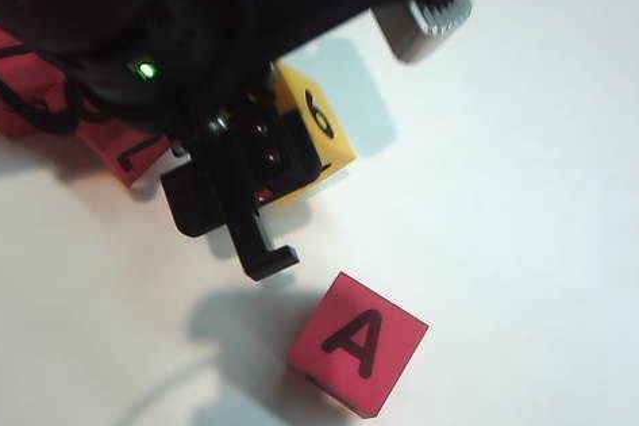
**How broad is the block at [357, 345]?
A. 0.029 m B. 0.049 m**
B

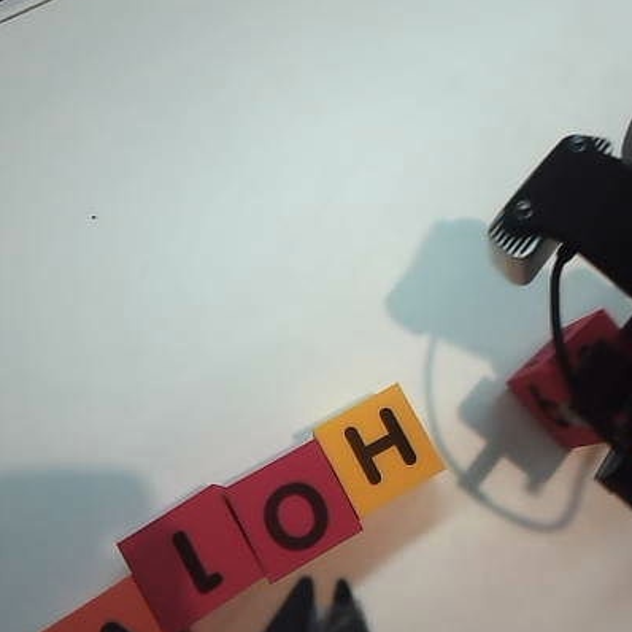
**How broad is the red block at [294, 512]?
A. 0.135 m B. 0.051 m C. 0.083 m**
B

